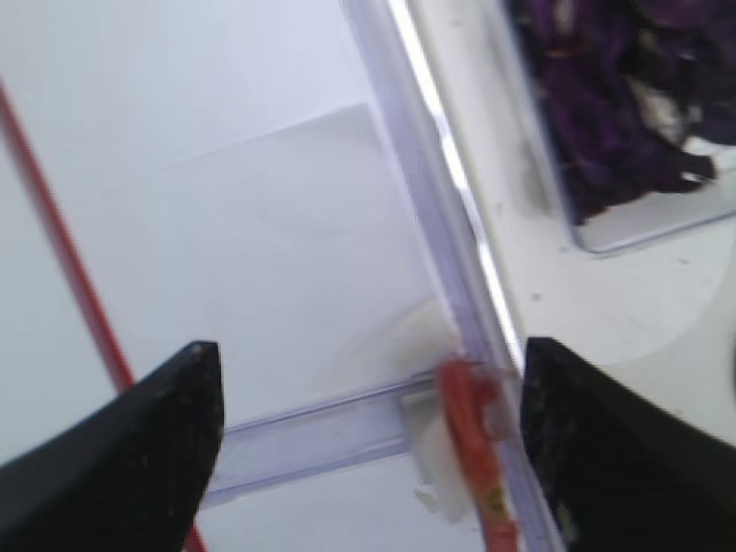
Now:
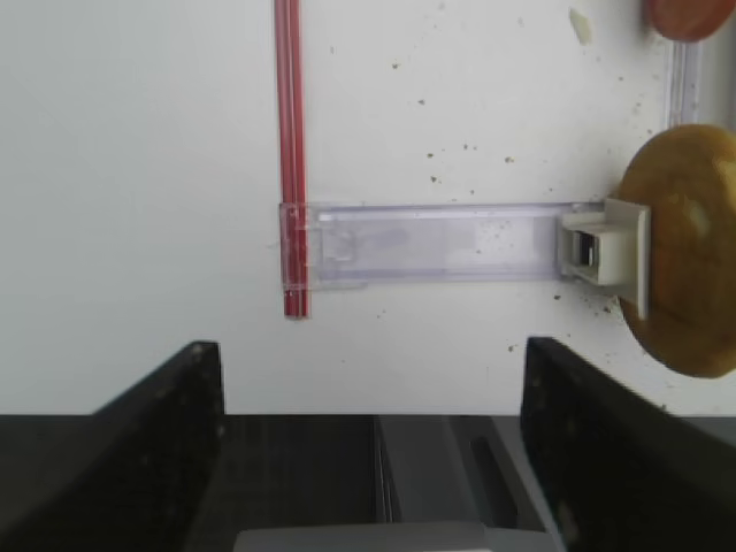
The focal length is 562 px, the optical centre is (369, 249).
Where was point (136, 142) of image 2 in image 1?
out of view
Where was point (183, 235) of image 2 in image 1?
out of view
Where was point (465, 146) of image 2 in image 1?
out of view
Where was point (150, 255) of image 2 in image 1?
out of view
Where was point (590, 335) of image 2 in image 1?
out of view
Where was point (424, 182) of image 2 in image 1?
out of view
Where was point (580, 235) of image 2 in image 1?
out of view
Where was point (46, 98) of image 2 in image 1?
out of view
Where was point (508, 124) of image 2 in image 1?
out of view
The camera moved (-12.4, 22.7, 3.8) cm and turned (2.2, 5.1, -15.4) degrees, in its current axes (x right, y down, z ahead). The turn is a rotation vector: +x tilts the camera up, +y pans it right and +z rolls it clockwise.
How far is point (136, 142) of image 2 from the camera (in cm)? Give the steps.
In image 1: out of view, so can't triangulate
Estimated depth ≈ 24.7 cm
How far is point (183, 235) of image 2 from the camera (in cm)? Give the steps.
In image 1: out of view, so can't triangulate
Estimated depth ≈ 25.4 cm
